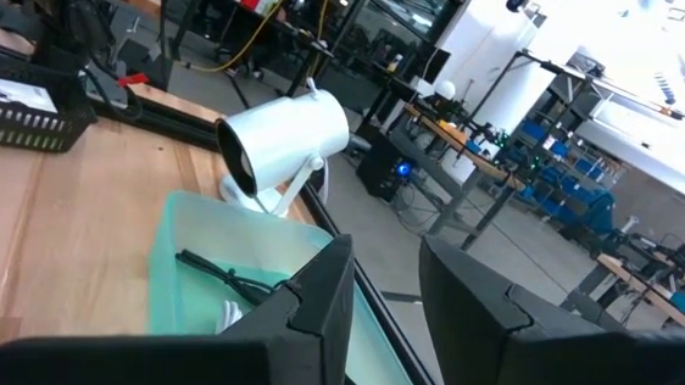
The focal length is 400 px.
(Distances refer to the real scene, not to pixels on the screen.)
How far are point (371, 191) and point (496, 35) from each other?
304.9 cm

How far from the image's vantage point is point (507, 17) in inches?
193.74

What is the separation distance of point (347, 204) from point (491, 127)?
5.205ft

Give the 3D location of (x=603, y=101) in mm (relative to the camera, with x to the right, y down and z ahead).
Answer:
(3255, -1129, 4745)

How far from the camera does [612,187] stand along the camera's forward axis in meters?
4.875

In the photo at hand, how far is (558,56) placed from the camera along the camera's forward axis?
452.4 cm

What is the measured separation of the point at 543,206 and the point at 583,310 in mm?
2932

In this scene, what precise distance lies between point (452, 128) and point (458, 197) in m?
0.698

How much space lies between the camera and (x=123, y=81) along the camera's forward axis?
21.92 inches

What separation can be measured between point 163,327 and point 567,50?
5300 mm

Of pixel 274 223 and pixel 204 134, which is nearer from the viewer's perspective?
pixel 274 223

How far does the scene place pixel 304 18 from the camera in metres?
4.368

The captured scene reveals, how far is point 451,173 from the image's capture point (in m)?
3.531

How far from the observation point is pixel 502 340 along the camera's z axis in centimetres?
6.1

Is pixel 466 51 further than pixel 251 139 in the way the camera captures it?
Yes

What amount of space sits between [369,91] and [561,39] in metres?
2.334

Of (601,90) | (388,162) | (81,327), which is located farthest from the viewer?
(601,90)

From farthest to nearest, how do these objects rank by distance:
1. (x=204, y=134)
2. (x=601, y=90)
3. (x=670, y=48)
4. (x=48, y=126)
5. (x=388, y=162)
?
(x=601, y=90) → (x=670, y=48) → (x=388, y=162) → (x=204, y=134) → (x=48, y=126)

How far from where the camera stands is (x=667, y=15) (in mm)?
4085

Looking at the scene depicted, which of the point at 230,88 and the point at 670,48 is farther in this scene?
the point at 670,48

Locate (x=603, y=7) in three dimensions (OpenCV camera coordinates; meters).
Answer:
(2.942, -2.076, 4.262)

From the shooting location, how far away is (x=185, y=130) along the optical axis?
0.612 meters

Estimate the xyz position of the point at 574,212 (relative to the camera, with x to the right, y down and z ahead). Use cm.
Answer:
(293.8, 25.4, 487.1)
